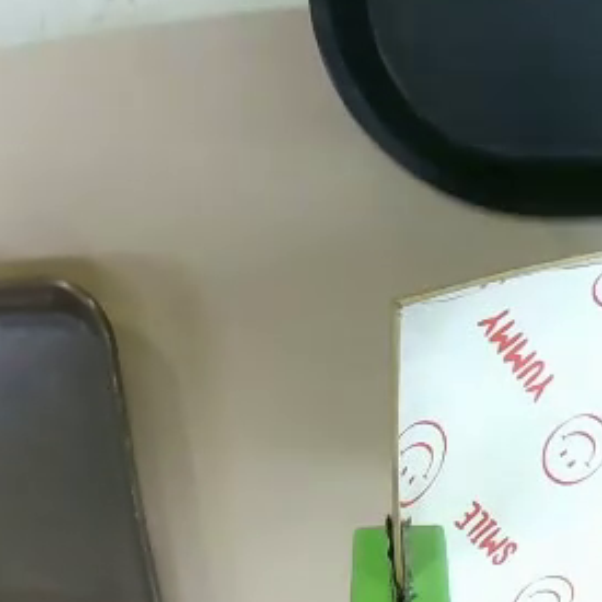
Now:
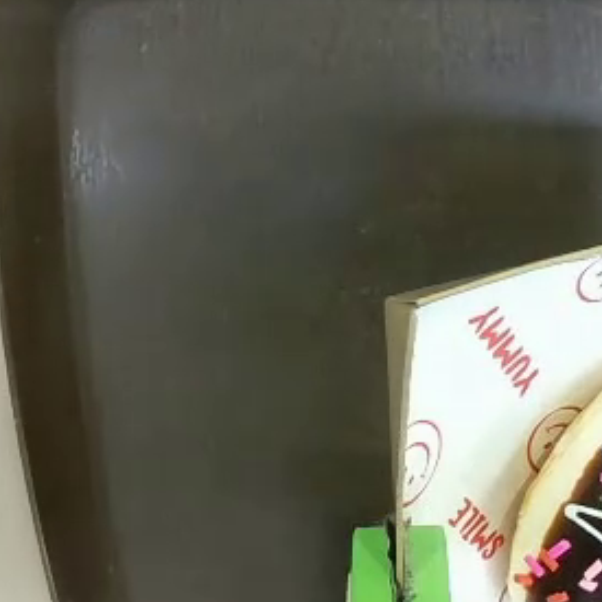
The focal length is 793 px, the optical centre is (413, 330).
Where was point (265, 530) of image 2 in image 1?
out of view
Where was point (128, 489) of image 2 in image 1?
out of view
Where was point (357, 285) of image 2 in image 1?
out of view
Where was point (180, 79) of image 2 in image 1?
out of view
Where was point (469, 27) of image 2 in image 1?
out of view
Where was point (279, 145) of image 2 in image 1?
out of view
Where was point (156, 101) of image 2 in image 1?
out of view
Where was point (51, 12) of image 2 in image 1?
out of view
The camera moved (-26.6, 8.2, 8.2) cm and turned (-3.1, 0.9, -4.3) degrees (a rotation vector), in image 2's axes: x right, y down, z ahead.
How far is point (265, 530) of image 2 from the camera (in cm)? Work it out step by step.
Same point in image 1: out of view, so can't triangulate
Depth by eye: about 32.3 cm
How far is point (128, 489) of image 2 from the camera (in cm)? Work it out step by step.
Same point in image 1: out of view, so can't triangulate
Depth by eye: about 32.0 cm
